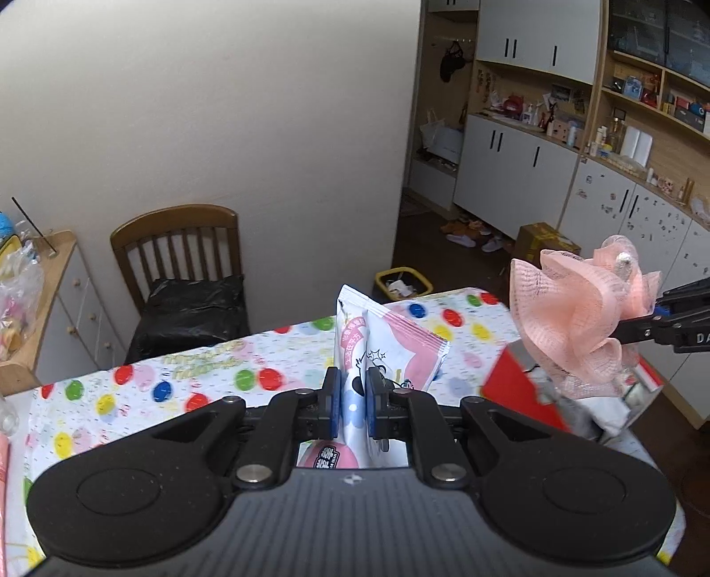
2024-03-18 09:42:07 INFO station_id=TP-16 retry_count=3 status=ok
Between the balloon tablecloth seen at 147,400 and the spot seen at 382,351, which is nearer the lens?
the spot seen at 382,351
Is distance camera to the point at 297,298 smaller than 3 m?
yes
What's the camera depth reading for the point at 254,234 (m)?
1.175 m
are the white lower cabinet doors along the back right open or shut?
they're shut.
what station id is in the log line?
TP-16
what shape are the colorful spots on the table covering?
round, like dots
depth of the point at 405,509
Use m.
0.050 m
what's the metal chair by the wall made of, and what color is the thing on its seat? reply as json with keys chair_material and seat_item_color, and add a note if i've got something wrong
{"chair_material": "looks like wood", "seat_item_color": "black", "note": "the chair by the wall isn't metal, it looks wooden"}
